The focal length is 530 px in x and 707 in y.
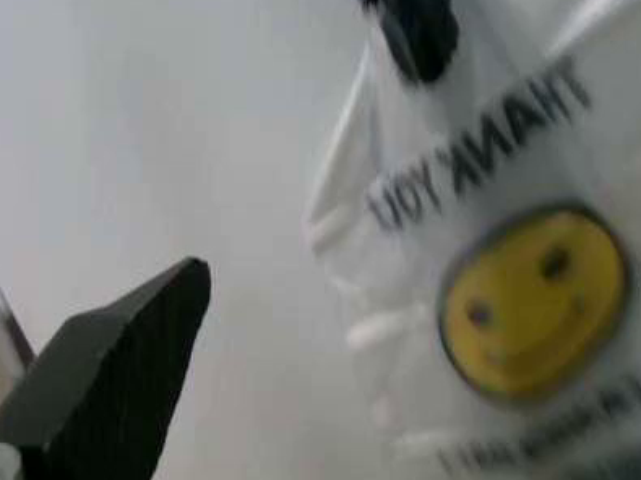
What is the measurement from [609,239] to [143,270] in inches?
19.75

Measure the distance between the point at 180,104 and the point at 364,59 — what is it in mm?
216

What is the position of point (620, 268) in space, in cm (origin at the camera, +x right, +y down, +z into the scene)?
(20.2, 1.4, 33.5)

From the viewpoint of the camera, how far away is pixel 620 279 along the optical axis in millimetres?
337

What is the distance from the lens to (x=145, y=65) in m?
0.55

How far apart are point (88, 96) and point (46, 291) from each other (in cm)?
27.7

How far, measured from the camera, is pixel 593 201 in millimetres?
335

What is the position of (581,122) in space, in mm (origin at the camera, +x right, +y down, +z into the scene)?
(169, -57, 326)

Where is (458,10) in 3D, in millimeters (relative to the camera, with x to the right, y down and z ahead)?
(92, -114, 345)

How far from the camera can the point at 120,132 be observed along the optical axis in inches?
23.44

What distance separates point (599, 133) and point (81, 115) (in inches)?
21.32

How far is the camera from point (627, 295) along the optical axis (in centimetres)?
33.7

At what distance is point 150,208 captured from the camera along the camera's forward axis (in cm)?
60.4

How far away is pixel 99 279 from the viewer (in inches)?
27.48

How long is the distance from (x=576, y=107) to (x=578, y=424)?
183 millimetres

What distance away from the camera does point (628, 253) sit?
0.33 metres

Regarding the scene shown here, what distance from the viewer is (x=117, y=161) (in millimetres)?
614
